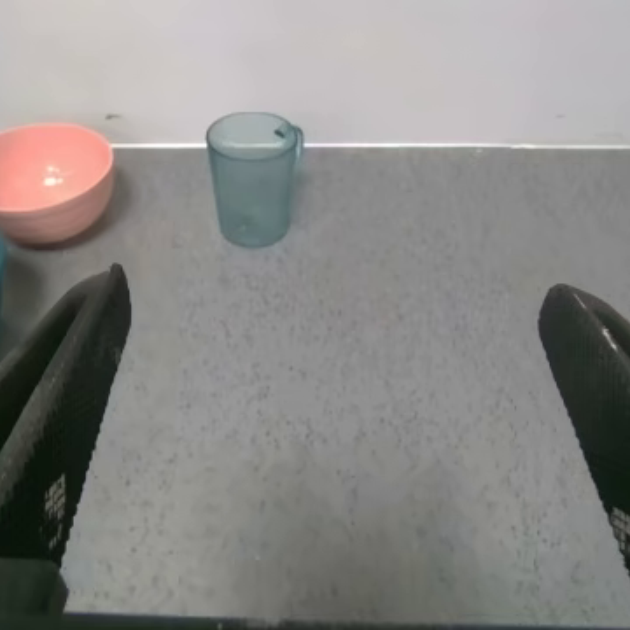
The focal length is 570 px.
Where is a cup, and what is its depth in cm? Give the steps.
Position in the image: (252, 140)
Endpoints: (255, 112), (255, 245)
Span in the image = 245 − 112 = 133 px
Physical span ≈ 12.8 cm
Depth = focal length × physical span / span in the image = 570 × 12.8 / 133 = 54.9 cm
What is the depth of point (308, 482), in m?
0.411
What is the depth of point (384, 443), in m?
0.434
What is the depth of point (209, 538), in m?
0.384
